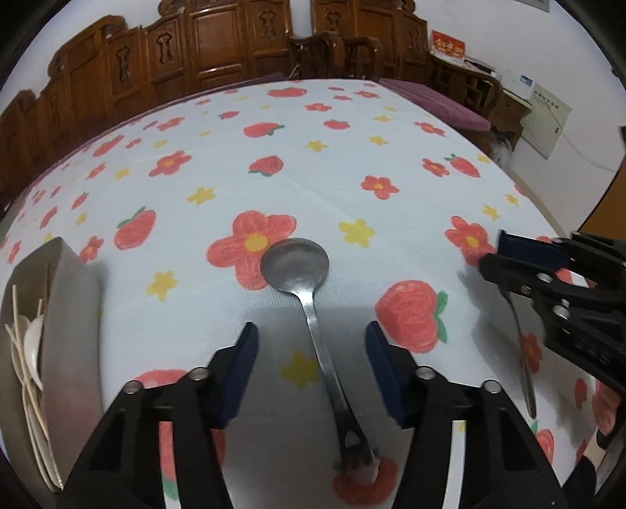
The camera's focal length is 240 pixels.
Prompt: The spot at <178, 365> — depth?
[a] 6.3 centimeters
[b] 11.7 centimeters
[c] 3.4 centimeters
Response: [b] 11.7 centimeters

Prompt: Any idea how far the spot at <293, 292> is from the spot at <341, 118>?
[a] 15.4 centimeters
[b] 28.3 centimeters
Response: [b] 28.3 centimeters

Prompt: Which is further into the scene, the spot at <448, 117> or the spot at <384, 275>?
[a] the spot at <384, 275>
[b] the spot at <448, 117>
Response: [b] the spot at <448, 117>

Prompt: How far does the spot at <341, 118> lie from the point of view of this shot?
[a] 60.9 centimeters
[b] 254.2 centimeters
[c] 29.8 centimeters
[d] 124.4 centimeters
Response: [c] 29.8 centimeters

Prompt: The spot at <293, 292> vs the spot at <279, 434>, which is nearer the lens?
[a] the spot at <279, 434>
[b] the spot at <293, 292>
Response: [a] the spot at <279, 434>

